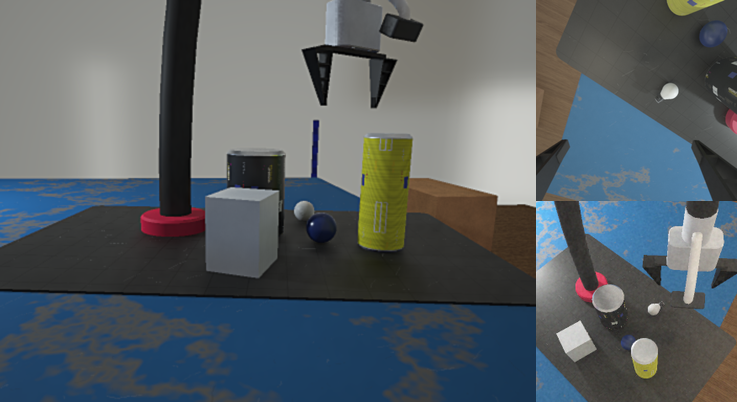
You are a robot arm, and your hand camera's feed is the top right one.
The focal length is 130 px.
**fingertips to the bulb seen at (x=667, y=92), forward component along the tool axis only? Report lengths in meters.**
Around 0.140 meters

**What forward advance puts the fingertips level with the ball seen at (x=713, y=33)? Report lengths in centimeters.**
Around 13.3 centimeters

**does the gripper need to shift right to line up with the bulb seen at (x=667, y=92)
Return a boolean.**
True

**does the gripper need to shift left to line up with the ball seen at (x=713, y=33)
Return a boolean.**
False

